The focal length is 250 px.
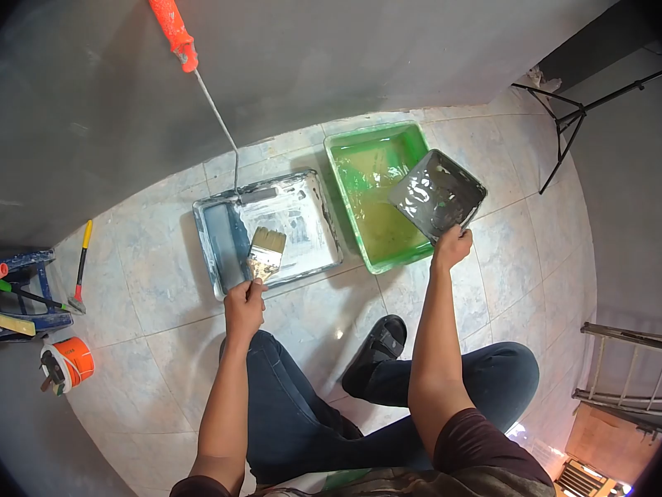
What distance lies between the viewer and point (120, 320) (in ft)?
2.038

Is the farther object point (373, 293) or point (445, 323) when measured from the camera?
point (373, 293)

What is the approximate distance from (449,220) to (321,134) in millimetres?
456

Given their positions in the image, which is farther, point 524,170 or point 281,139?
point 524,170

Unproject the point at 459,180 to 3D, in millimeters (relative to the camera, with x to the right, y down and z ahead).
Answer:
(340, -178, 594)

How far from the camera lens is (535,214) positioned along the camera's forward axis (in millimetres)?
855

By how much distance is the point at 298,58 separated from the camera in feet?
1.335

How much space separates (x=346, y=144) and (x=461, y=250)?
40.9cm

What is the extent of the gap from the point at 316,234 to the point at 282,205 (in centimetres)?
12.3

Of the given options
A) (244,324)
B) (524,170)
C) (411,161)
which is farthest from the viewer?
(524,170)

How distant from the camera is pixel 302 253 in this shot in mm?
687

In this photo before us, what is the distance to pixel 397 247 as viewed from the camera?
0.731m

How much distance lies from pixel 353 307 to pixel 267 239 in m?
0.337

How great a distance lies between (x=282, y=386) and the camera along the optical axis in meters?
0.503

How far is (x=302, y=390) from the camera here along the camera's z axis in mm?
555

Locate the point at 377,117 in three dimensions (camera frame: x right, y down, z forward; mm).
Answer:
(160, -437, 763)

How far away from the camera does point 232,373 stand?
0.384 metres

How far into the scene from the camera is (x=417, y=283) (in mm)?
762

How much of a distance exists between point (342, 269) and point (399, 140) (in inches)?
18.00

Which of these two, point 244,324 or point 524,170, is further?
point 524,170

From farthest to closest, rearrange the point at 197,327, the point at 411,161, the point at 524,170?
1. the point at 524,170
2. the point at 411,161
3. the point at 197,327

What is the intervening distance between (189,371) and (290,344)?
35.8 centimetres

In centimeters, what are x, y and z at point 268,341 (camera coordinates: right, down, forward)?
(-15.3, 23.0, 58.5)
